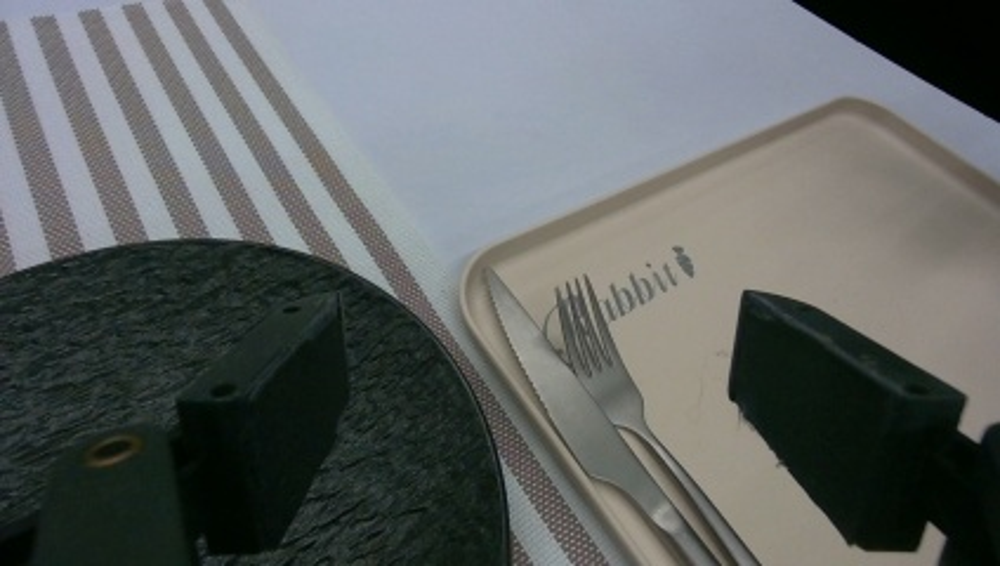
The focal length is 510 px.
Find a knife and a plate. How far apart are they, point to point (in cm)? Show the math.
Knife: at (602, 453), depth: about 19.7 cm
Plate: at (123, 314), depth: about 18.3 cm
Gap in the image plane: about 18.3 cm
Depth gap = 19.7 - 18.3 = 1.4 cm
Straight-line distance = sqrt(gap in the image plane^2 + depth gap^2) = sqrt(18.3^2 + 1.4^2) = 18.4 cm
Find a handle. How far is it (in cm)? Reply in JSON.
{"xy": [729, 541], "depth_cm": 18.8}
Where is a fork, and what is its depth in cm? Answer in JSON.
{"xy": [595, 359], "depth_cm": 22.3}
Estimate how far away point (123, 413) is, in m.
0.169
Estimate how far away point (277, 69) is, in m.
0.304
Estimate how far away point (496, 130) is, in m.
0.309
